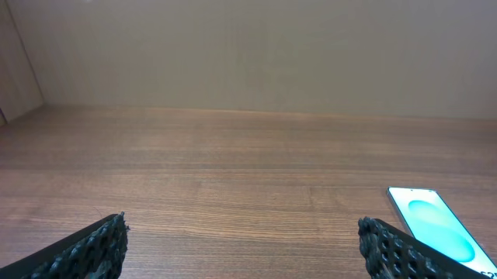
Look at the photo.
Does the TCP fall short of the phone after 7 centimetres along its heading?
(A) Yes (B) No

A

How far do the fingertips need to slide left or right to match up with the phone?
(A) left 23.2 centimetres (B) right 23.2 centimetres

B

